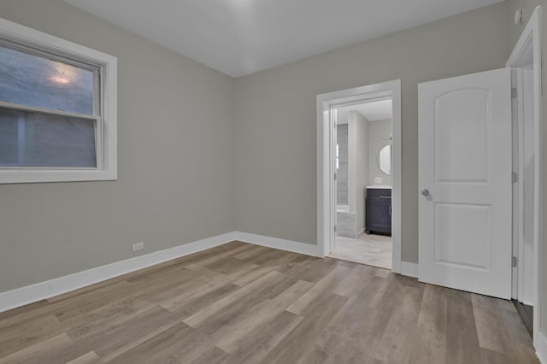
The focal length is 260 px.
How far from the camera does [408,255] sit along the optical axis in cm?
286

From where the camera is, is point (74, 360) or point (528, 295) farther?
point (528, 295)

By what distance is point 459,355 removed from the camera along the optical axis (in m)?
1.60

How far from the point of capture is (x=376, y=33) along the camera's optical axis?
9.73 feet

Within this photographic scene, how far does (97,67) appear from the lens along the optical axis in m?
2.73

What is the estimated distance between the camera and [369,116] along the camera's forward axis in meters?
5.68

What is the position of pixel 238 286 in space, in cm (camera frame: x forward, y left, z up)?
(260, 35, -105)

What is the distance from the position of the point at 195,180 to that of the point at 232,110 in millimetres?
1407

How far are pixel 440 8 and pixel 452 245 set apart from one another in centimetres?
231

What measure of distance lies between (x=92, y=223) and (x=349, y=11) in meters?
3.37

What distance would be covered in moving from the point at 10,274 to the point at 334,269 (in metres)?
3.06

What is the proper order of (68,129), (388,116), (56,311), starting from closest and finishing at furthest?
(56,311) < (68,129) < (388,116)

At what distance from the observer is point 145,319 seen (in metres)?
2.01

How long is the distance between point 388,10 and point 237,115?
258 cm

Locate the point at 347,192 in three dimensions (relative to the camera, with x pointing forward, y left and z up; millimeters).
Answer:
(5789, -1649, -238)

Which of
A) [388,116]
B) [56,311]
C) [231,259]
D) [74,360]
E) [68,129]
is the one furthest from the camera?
[388,116]

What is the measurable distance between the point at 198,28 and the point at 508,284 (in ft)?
13.0

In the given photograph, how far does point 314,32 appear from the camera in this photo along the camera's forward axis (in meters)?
2.97

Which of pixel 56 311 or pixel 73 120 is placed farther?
pixel 73 120

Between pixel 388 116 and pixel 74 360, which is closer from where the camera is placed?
pixel 74 360

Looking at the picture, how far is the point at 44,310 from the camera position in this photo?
2139 millimetres

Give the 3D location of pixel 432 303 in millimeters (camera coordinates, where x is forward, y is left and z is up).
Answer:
(2246, -1379, -1054)

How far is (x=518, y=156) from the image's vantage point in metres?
2.28
